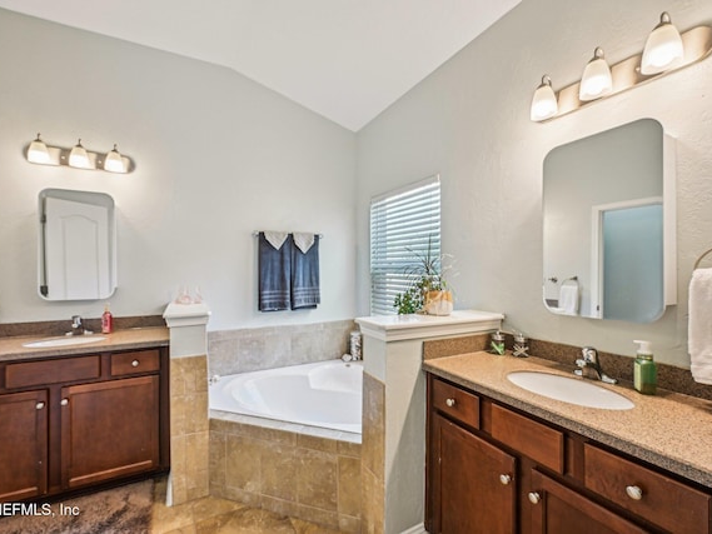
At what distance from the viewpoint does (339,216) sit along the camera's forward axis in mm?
3291

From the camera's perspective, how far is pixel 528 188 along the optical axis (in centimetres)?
178

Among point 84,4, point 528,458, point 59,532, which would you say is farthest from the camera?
point 84,4

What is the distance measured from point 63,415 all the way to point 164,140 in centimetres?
200

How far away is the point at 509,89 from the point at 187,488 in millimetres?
2948

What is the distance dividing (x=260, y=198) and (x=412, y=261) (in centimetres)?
144

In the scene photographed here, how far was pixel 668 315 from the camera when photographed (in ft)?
4.28

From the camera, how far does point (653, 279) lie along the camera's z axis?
132 centimetres

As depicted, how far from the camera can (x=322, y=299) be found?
10.5 feet

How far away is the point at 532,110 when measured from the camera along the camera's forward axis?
5.48 feet

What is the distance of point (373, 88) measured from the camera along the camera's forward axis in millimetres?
2677

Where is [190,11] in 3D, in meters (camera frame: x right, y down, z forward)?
(-1.14, -1.75, 2.22)

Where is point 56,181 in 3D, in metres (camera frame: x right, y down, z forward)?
(-2.12, -0.60, 2.24)

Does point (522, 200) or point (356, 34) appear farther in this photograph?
point (356, 34)

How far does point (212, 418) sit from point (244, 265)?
1.29 m

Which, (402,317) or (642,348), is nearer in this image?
(642,348)

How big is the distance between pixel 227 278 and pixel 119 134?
1339mm

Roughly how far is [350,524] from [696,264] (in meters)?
1.92

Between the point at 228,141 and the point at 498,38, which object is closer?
the point at 498,38

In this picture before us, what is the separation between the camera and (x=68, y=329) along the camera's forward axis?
2.26 m

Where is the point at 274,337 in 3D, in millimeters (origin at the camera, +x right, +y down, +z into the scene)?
(-735, 628, 2928)

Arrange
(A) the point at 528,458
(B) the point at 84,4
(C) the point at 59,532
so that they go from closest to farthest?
1. (A) the point at 528,458
2. (C) the point at 59,532
3. (B) the point at 84,4

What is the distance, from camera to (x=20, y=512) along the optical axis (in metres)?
1.75
